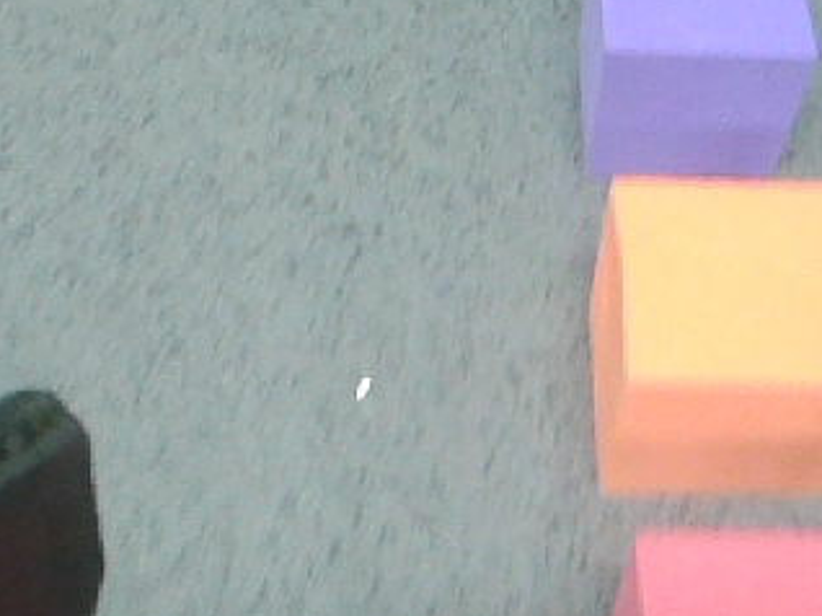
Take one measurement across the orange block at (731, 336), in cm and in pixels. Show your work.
True span ≈ 8.0 cm
Endpoints: (731, 179), (731, 490)
Apparent span = 490 - 179 = 311 px
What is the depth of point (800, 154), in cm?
41.1
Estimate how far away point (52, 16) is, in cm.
42.7
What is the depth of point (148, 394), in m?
0.343
